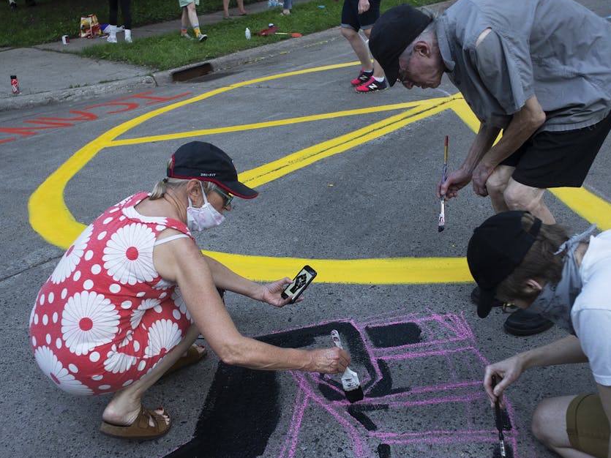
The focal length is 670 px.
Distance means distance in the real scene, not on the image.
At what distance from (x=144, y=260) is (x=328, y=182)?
289 centimetres

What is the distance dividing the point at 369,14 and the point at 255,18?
6.24 meters

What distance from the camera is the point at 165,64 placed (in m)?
10.4

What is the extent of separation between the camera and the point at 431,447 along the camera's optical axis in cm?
263

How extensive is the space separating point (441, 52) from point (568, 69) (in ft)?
2.06

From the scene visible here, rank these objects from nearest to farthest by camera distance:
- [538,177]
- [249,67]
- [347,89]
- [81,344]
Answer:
[81,344] → [538,177] → [347,89] → [249,67]

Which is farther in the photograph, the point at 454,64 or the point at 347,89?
the point at 347,89

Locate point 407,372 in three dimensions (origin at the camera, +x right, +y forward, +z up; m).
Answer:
(0.47, 3.06, -0.66)

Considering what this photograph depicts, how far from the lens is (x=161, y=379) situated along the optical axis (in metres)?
3.22

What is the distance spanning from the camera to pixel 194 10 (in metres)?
11.5

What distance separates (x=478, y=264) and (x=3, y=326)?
2.79 metres

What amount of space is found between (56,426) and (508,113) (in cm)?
240

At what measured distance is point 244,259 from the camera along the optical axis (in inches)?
168

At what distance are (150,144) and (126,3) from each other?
6395 millimetres

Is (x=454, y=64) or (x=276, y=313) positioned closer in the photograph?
(x=454, y=64)

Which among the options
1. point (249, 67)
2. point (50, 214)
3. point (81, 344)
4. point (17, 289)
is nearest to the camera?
point (81, 344)

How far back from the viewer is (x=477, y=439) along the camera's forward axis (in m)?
2.66

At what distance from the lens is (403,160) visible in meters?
5.62

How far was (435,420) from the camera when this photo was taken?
9.06ft

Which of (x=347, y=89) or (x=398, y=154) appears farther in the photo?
(x=347, y=89)

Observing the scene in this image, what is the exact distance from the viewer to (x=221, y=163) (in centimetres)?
270

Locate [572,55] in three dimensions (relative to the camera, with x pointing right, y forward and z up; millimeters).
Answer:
(1182, 2969, 765)

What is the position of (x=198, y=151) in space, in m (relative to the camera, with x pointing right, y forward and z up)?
(-0.43, 2.69, 0.31)
